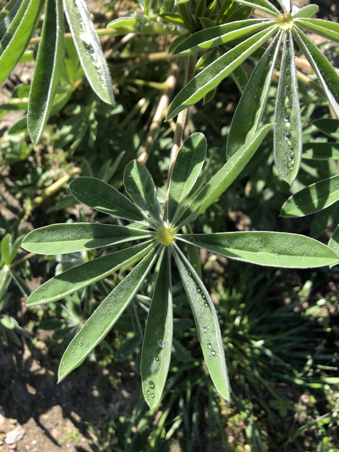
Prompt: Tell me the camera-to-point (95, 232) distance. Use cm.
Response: The z-distance from the camera to point (95, 232) is 14.1 cm.

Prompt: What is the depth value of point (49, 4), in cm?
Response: Along the camera's viewing axis, point (49, 4) is 12.9 cm out.

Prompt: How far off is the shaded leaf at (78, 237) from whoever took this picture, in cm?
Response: The shaded leaf at (78, 237) is at a depth of 13.9 cm.

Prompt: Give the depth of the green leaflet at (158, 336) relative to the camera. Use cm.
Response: In this image, the depth of the green leaflet at (158, 336) is roughly 13.2 cm.

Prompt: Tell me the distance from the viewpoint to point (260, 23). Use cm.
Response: Along the camera's viewing axis, point (260, 23) is 13.4 cm out.

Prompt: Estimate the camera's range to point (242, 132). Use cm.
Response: From the lens, point (242, 132) is about 13.6 cm away.

